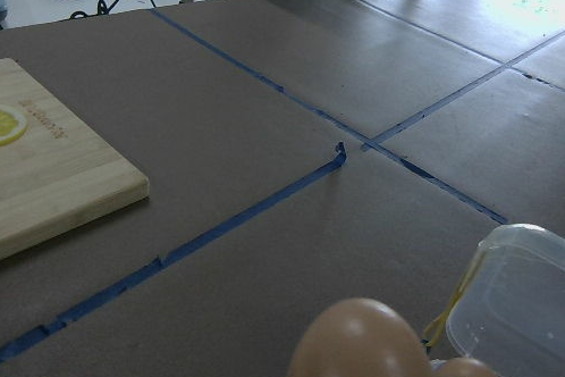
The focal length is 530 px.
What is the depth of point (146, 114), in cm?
52.8
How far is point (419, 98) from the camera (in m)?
0.691
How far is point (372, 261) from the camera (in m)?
0.412
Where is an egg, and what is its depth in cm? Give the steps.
Position in the image: (359, 348)
Endpoints: (296, 346), (422, 346)
Apparent size = 422 - 296 = 126 px
Physical size ~ 3.5 cm
Depth = focal length * physical size / apparent size = 530 * 3.5 / 126 = 14.7 cm
